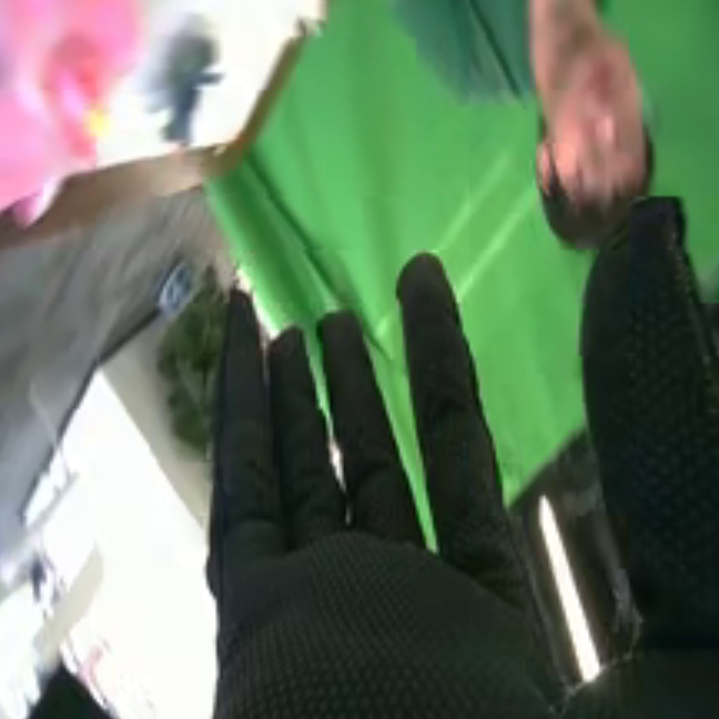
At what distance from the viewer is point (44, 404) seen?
2022mm

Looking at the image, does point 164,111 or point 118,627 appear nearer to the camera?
point 164,111

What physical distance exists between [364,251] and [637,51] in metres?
0.894

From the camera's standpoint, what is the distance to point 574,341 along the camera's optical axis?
4.262ft

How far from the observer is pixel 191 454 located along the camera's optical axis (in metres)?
2.630

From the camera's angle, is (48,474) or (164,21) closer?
(164,21)

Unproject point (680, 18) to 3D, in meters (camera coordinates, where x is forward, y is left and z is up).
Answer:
(1.036, -0.910, 0.544)

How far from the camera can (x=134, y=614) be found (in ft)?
8.625

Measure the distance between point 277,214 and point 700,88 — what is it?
1344 mm

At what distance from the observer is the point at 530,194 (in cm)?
122.9

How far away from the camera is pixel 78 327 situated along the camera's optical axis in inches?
75.59

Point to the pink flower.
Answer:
(64,84)

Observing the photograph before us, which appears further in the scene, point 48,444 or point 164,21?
point 48,444

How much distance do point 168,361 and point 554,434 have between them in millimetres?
2411

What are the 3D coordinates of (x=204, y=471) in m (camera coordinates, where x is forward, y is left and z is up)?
(2.667, 1.088, -0.442)

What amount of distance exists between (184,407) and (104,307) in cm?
66.3

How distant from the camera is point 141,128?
0.240 meters

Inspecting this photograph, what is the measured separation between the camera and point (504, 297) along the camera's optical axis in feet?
4.300
